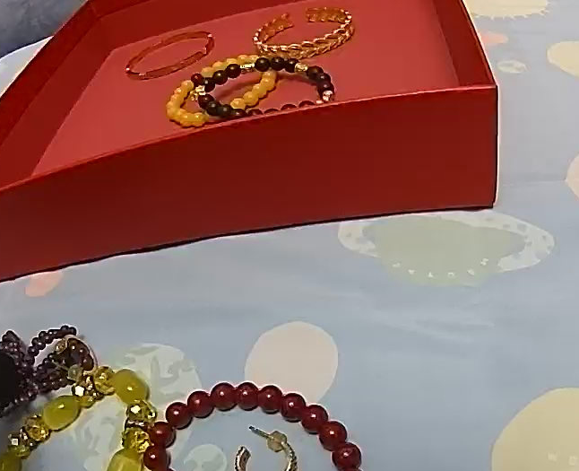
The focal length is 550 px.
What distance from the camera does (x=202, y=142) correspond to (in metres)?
0.181

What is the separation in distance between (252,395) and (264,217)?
0.070 m

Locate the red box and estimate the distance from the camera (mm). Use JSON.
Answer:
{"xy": [227, 180], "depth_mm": 193}

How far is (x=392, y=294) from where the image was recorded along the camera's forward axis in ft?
0.579

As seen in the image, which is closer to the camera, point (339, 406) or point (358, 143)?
point (339, 406)

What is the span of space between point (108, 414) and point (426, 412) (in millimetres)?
104

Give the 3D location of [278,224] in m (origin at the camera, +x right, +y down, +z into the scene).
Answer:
(-0.004, -0.004, 0.208)

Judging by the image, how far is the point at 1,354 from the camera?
173mm

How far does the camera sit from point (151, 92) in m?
0.329

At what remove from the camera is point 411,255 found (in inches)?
7.34

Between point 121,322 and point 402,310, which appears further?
point 121,322

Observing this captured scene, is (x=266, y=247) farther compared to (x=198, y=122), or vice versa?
(x=198, y=122)

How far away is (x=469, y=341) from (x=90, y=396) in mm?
126

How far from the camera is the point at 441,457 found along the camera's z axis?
0.441 feet

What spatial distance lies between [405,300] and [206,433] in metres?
0.075

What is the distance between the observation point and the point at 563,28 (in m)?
0.285

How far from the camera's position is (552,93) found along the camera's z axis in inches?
9.39

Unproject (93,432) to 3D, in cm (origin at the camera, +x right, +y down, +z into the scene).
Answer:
(-6.7, 6.3, 16.9)
